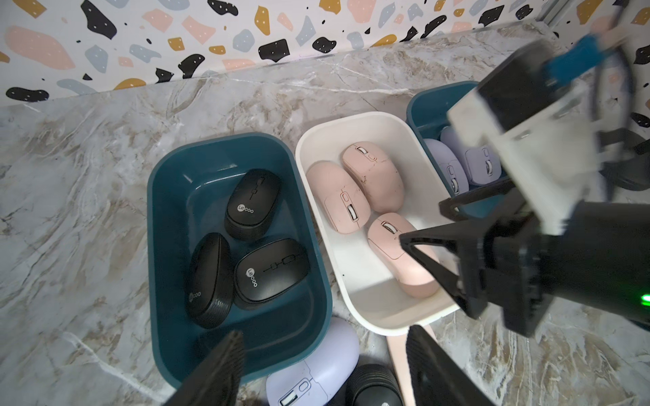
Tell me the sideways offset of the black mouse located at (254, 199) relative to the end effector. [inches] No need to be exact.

Left 3 inches.

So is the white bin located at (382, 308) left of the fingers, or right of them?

Right.

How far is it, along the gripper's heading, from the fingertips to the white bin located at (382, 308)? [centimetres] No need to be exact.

~14 centimetres.

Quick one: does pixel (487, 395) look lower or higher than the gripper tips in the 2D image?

Lower.

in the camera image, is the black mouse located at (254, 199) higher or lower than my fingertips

Higher.

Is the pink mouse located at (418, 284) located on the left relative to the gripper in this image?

Nope.

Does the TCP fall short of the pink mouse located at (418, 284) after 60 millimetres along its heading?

Yep.

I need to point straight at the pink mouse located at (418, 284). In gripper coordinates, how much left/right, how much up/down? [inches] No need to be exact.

Right 5 inches, then down 4 inches.

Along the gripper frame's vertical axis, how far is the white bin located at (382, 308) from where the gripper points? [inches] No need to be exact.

Down 5 inches.

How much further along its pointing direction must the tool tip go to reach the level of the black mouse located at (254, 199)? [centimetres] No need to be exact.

~20 centimetres.

